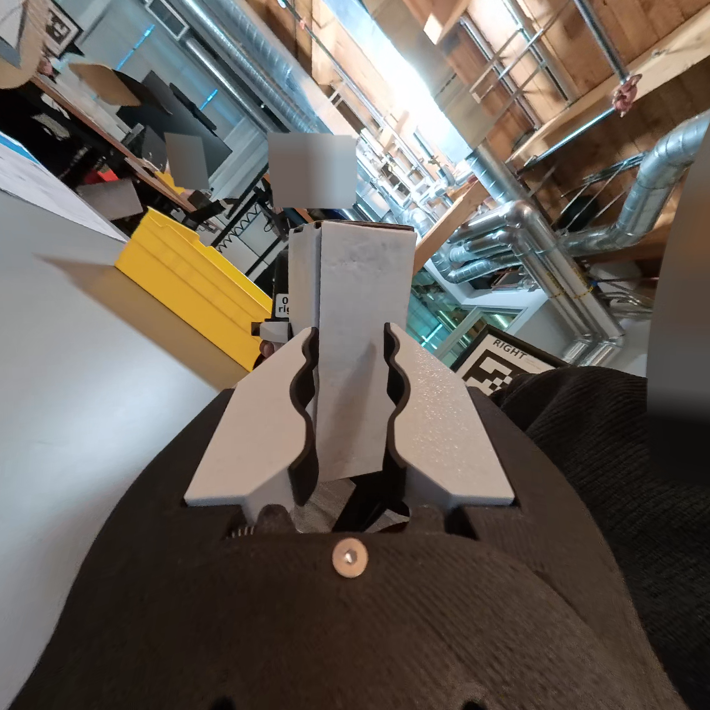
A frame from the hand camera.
Does pixel 632,265 appear deeper in the image than pixel 511,276? Return JSON.
=> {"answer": false}
how far between pixel 164,309 and pixel 511,276
Give it in metres. Return JSON.
=> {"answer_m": 4.246}
From the camera's point of view, is pixel 164,309 more than 0.19 m away? Return JSON.
=> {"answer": true}
Checking: how far is pixel 610,370 from my camera right now in metres? Return JSON.
=> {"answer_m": 0.353}
How far do you reckon pixel 668,514 is from pixel 610,370 in metres? Return JSON.
=> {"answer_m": 0.170}
So how far away from us is pixel 668,514 in this picture in metres? Return JSON.
=> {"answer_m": 0.234}
What distance separates pixel 623,167 from the camera in metres? Return JSON.
=> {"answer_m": 2.286}
